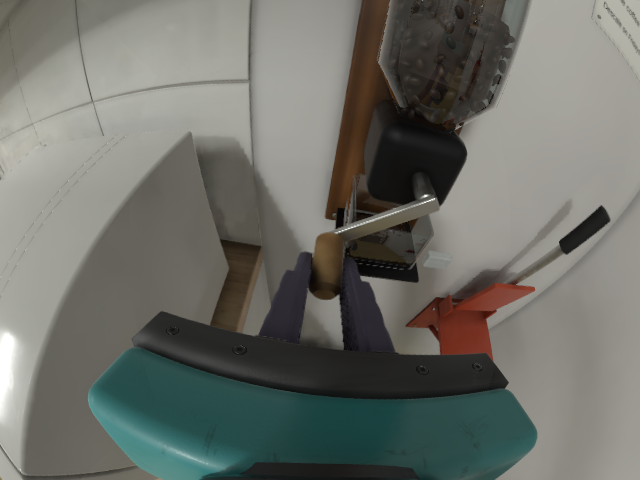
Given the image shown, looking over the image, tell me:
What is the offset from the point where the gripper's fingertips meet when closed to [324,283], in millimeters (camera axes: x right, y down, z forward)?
(-2, 6, -42)

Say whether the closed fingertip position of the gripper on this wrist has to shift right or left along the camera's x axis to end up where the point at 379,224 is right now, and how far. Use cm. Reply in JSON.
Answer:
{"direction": "right", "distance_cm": 4.1}

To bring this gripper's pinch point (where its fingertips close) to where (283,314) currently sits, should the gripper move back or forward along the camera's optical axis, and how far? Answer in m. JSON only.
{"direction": "back", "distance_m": 0.099}

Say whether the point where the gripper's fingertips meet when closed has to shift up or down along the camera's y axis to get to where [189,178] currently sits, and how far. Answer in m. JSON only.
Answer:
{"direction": "up", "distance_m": 0.089}

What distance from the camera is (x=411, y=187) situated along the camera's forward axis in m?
0.19

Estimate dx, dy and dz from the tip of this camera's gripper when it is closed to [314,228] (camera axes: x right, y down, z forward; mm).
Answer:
(-14, -44, 204)

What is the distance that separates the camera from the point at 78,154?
178 millimetres

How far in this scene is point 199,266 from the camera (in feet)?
0.93

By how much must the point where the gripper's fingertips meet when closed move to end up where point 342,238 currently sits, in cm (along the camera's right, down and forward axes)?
(1.3, -2.5, -1.0)

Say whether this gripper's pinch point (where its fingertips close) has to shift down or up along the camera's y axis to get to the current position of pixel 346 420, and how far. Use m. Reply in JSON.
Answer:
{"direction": "down", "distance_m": 0.019}

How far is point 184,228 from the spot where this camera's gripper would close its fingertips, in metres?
0.16

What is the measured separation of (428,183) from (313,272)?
11.0 cm

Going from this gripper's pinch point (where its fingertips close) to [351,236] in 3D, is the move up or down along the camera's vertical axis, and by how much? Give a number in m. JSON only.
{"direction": "up", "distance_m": 0.027}

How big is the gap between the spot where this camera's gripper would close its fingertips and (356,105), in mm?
172

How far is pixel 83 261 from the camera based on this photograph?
102mm

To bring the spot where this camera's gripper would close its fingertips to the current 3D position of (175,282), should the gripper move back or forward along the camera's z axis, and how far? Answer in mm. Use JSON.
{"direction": "forward", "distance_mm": 20}

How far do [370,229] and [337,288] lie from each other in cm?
5.4

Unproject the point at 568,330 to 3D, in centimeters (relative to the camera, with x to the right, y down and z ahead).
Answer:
(66.3, 24.1, 36.9)

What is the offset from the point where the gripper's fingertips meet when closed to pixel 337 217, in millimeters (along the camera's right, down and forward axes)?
(19, -55, 123)
